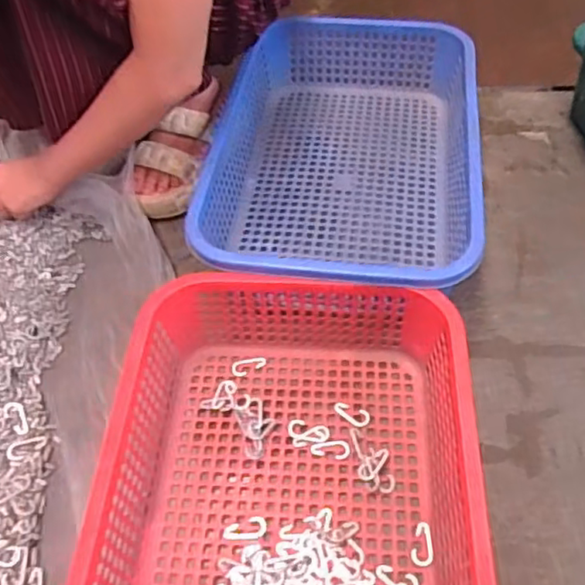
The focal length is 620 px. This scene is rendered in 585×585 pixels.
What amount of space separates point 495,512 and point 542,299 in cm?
25.8

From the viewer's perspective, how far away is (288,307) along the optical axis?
2.103 feet

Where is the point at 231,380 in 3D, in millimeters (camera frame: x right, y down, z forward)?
(-64, 92, 651)

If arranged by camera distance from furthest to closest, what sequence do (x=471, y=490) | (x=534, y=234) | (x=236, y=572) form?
(x=534, y=234)
(x=236, y=572)
(x=471, y=490)

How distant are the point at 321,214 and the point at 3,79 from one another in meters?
0.389

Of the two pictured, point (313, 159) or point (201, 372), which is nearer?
point (201, 372)

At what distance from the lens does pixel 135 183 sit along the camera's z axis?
2.481 feet

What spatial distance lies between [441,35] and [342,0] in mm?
633

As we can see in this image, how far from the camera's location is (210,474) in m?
0.593

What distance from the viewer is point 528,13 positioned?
1369 mm

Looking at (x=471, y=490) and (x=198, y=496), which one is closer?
(x=471, y=490)

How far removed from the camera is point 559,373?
0.645 m

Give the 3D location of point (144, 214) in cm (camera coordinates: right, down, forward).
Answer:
(-17.9, -9.4, 74.9)

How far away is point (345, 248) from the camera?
2.431 ft

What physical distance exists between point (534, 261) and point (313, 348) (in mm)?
285

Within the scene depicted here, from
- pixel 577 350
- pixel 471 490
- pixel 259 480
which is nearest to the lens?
pixel 471 490

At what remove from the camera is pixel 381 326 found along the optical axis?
0.635 metres

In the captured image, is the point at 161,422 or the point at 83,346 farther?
the point at 83,346

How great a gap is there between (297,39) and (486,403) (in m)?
0.572

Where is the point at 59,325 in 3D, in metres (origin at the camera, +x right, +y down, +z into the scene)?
(-0.266, 0.038, 0.709)

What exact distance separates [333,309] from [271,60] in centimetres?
43.7

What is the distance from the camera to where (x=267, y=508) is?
0.569 meters

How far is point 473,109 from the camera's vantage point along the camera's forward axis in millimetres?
731
